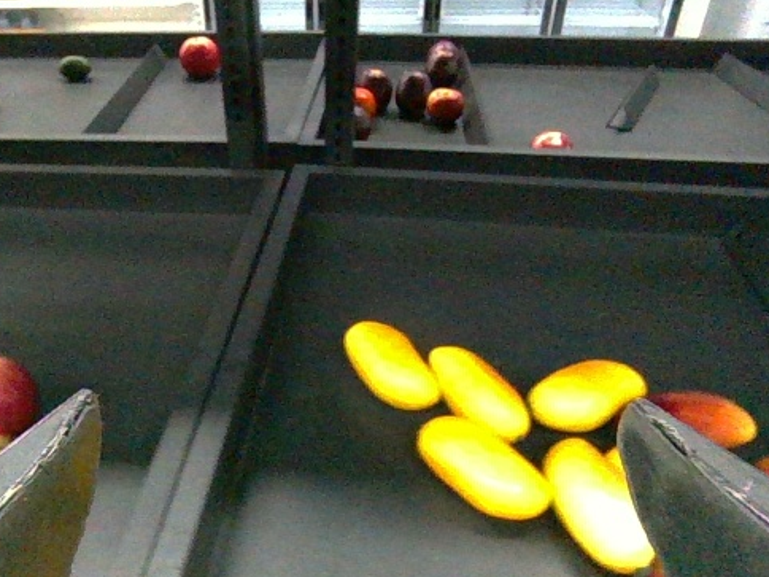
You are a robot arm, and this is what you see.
For a two-finger grasp, how wide is the mango at pixel [386, 360], in centimetres? A rough figure will do.
Roughly 6 cm

How much jaw opening does the small yellow oval fruit at pixel [477, 463] require, in centimetres? A rough figure will do.
Roughly 6 cm

Depth check: which is nearer the camera, the mango at pixel [386, 360] or the small yellow oval fruit at pixel [477, 463]?
The small yellow oval fruit

What's the span of the mango at pixel [386, 360] along its longest direction, in centimetres? A rough figure will do.
Roughly 11 cm

